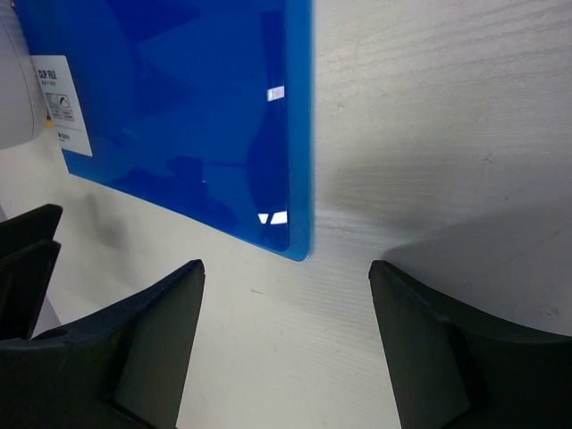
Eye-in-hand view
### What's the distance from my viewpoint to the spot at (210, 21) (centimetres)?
15.4 cm

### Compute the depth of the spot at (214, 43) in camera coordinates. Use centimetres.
15.8 cm

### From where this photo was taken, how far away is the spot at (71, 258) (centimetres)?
47.2 cm

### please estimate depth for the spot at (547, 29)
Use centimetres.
8.8 cm

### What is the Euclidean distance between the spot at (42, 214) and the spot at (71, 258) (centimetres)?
19.3 cm

